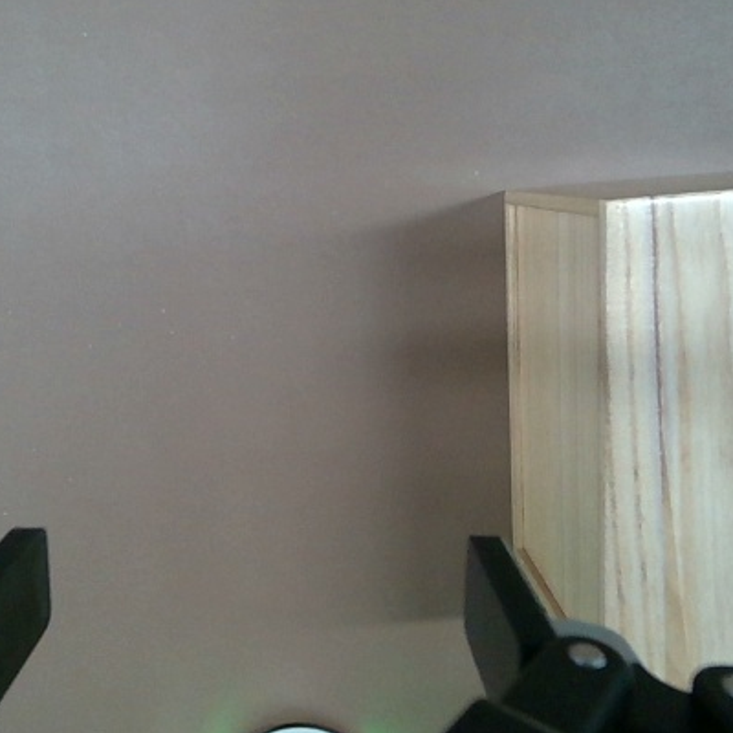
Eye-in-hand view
How do I get my jaws over to the block? Need all three directions. I need it in cm.
Answer:
Right by 25 cm, up by 3 cm, forward by 26 cm.
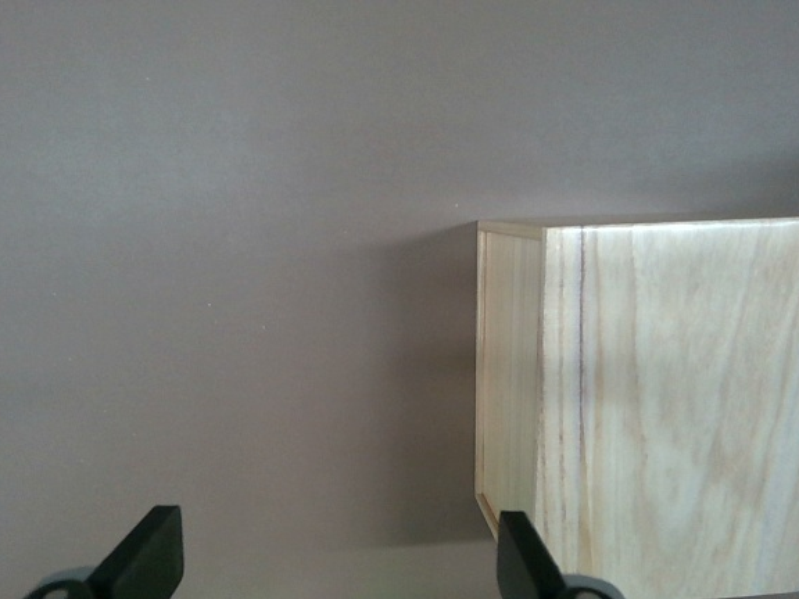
How do I get my jaws over to the block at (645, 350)? Need all three directions. I need it in cm.
Answer:
Right by 23 cm, up by 3 cm, forward by 27 cm.
